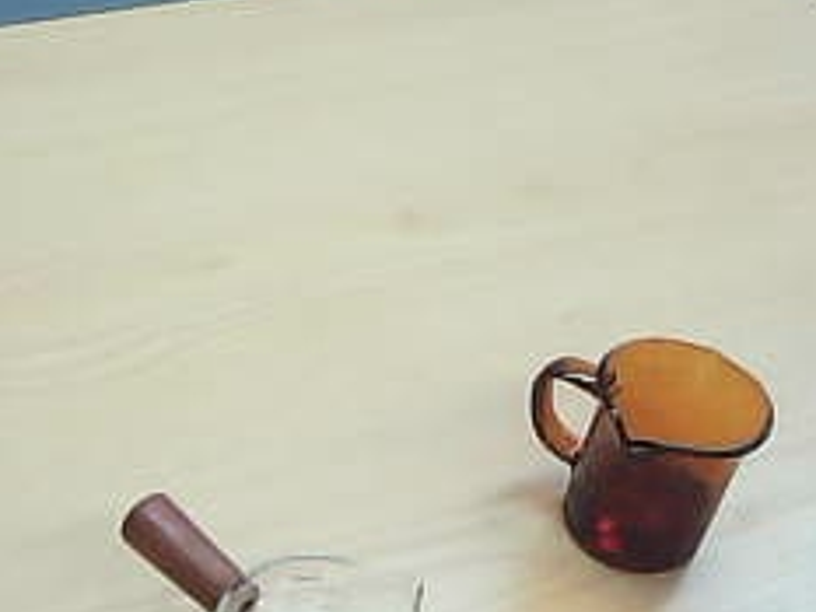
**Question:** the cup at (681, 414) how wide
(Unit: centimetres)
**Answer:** It's about 6.5 centimetres across.

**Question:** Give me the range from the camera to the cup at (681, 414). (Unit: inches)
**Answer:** I'd estimate 20.3 inches.

